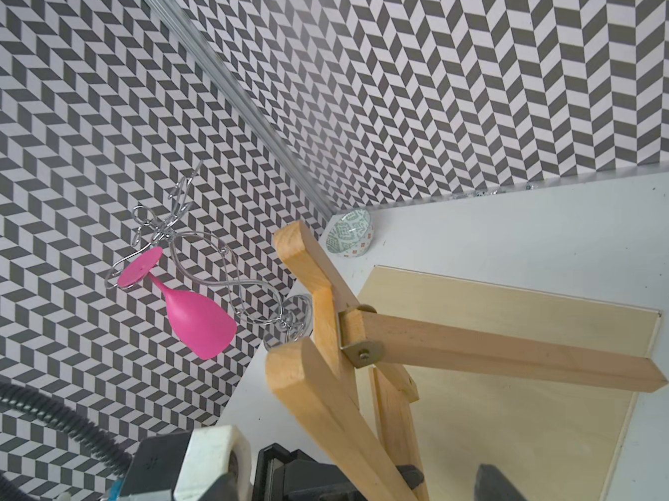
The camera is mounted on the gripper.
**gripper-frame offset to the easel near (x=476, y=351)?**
3.2 in right; 0.8 in down; 3.5 in forward

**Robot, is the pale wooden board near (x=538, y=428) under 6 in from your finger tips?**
no

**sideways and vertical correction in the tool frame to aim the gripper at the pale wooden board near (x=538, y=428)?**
9.4 in right; 8.1 in down

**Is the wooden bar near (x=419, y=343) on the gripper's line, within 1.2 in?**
no

